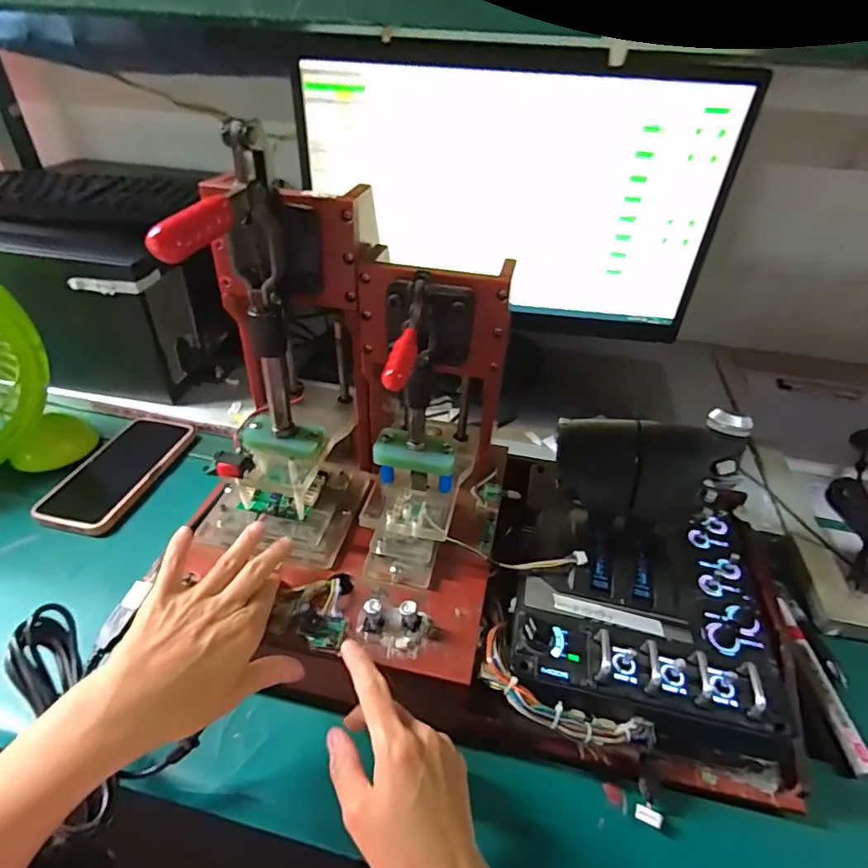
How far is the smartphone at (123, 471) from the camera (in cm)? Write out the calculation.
Edge pixels: (61, 530), (181, 424)
Actual size across the line of sight: about 17.6 cm
Apparent size = sqrt((181 - 61)^2 + (530 - 424)^2) = 160 px
Focal length: about 520 px
Depth = focal length * actual size / apparent size = 520 * 17.6 / 160 = 57.2 cm
